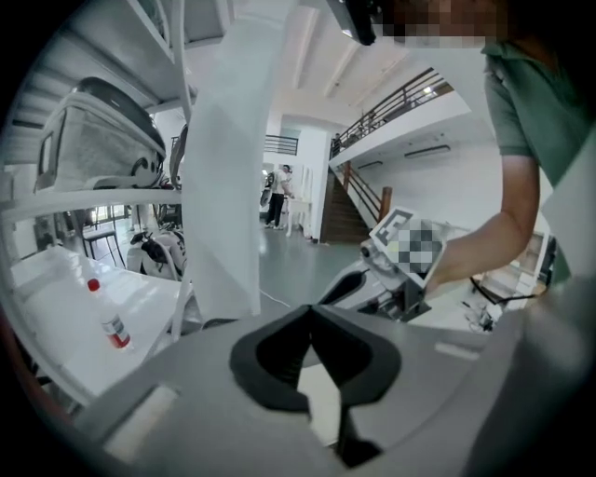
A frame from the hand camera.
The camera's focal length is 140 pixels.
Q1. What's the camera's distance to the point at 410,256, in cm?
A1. 13.4 cm

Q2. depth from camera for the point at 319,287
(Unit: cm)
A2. 129.5 cm

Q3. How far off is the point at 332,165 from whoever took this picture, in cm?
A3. 530.7 cm

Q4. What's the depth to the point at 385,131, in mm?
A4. 2573 mm

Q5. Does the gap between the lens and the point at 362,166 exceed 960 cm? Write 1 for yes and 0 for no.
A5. 0

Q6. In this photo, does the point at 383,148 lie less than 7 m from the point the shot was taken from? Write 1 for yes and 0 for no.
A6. 1

